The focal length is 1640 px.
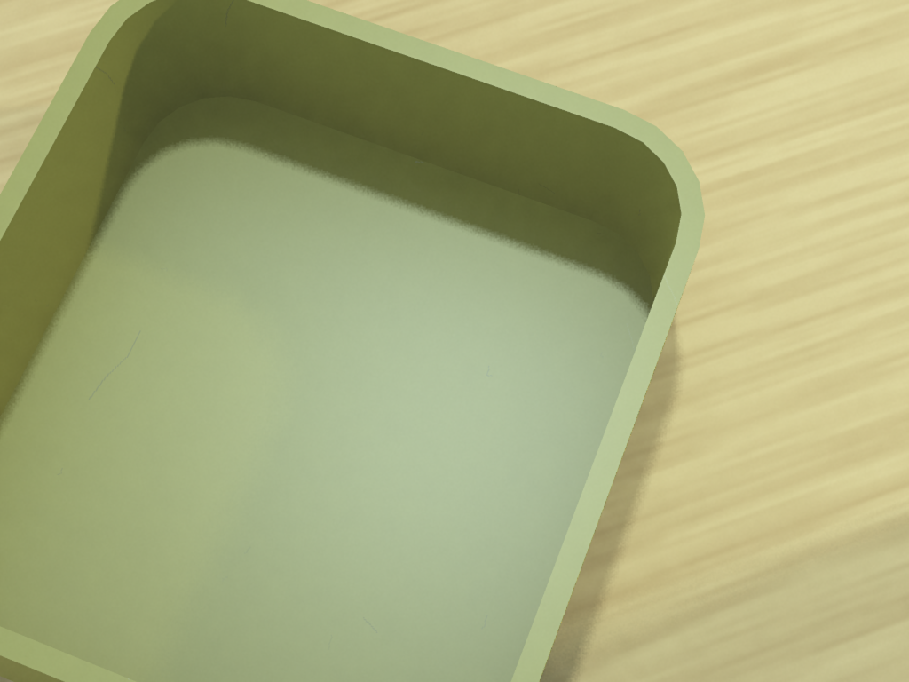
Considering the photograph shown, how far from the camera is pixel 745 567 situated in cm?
39.9

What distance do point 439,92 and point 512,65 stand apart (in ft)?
0.185

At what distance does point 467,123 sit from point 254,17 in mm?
58

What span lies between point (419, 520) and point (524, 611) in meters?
0.034

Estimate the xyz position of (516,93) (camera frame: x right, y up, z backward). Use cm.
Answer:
(1.5, 5.8, -38.6)

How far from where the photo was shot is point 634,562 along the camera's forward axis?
39.9 centimetres

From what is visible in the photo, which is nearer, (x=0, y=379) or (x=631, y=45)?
(x=0, y=379)

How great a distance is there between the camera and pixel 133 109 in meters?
0.420

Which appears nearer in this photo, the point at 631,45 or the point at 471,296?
the point at 471,296

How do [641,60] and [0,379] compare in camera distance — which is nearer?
[0,379]

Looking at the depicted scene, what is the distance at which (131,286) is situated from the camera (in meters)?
0.421

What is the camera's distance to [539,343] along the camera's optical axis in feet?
1.366

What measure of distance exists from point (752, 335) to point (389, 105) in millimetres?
110

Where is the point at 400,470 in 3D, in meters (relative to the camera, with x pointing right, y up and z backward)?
(-0.013, -0.032, -0.403)

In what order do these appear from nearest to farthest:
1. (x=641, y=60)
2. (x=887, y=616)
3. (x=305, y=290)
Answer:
(x=887, y=616) < (x=305, y=290) < (x=641, y=60)

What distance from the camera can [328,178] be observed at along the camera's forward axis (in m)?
0.433

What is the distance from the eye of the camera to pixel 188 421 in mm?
407

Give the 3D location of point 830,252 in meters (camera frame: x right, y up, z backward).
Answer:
(0.099, 0.023, -0.430)

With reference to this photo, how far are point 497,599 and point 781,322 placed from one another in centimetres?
10.4

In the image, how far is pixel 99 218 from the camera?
16.72 inches

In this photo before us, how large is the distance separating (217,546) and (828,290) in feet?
0.556

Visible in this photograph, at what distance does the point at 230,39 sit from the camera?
41.4 centimetres

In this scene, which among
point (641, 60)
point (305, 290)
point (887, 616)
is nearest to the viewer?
point (887, 616)
